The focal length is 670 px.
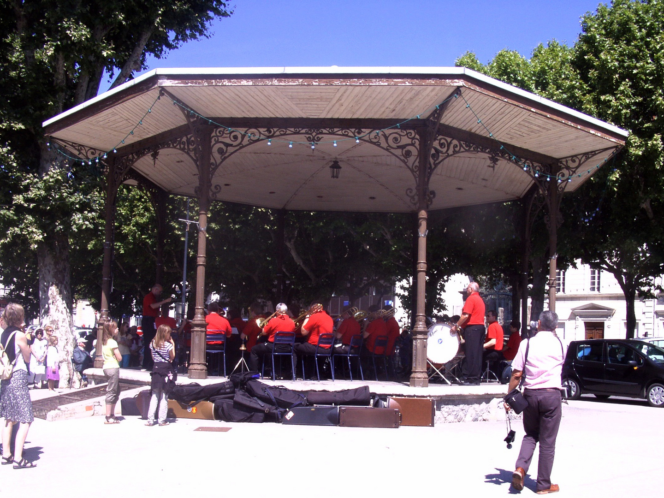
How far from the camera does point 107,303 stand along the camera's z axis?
1278 centimetres

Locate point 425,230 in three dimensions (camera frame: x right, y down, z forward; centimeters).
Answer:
(150, -29, 1064)

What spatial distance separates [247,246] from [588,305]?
29686 mm

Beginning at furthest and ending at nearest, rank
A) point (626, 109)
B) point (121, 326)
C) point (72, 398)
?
point (121, 326), point (626, 109), point (72, 398)

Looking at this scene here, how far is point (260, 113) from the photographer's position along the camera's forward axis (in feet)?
36.3

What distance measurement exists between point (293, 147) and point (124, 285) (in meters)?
25.4

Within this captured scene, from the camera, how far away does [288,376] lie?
1251 cm

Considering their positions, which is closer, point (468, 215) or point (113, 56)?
point (113, 56)

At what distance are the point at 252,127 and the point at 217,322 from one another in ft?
11.3

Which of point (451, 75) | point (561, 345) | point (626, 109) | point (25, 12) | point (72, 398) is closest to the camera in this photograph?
point (561, 345)

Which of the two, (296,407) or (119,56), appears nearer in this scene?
(296,407)

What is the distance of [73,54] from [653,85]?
51.0 feet

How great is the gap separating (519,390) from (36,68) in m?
14.2

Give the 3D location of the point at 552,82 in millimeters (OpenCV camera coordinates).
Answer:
(7175, -5432, 21710)

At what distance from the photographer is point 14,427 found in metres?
7.01

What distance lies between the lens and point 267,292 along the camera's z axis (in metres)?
29.7

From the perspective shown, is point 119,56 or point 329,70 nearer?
point 329,70

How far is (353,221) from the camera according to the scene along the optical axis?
2563cm

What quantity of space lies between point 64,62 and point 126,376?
8.52 meters

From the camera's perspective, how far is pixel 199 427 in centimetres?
921

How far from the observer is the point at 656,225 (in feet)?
65.4

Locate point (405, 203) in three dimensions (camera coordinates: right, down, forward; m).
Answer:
(1.81, -1.12, 16.38)

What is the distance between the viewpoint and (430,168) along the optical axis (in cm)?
1095
